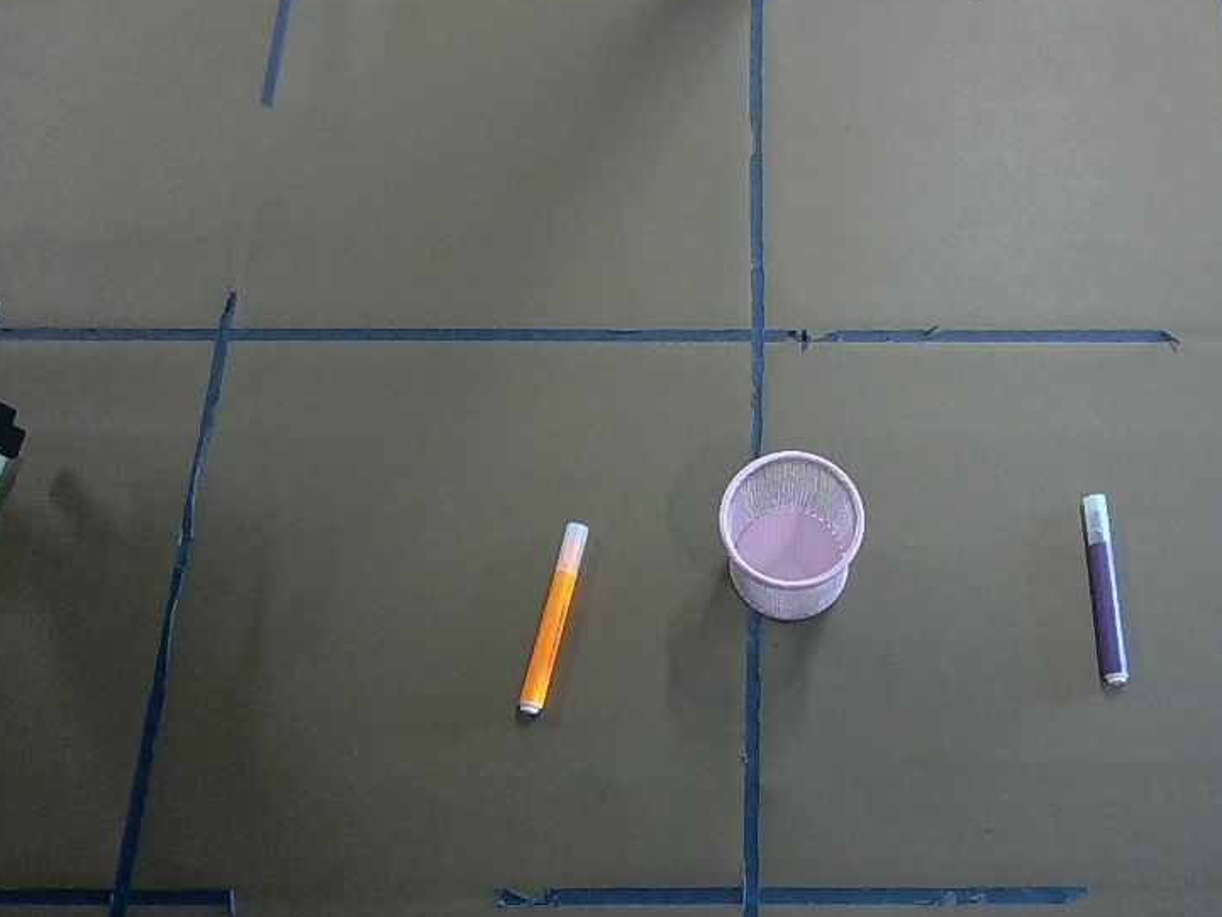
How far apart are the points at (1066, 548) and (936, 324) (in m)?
0.197
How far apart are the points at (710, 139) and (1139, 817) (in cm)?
60.7
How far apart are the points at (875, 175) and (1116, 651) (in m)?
0.416
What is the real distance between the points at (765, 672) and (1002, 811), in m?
0.182
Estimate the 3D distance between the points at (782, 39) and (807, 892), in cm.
67.5
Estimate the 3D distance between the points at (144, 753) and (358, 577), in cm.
17.6
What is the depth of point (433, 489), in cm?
85.4
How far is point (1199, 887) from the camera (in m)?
0.761
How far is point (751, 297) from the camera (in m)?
0.914
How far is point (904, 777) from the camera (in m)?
0.786
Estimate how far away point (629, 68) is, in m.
0.985
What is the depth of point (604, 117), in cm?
97.0
